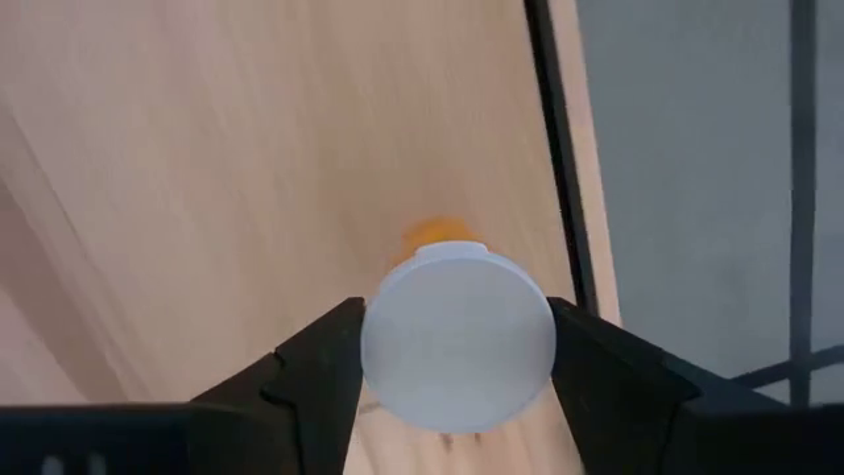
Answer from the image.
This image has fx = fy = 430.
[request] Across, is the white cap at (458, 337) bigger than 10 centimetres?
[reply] No
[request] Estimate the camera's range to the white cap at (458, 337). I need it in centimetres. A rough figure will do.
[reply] 9 centimetres
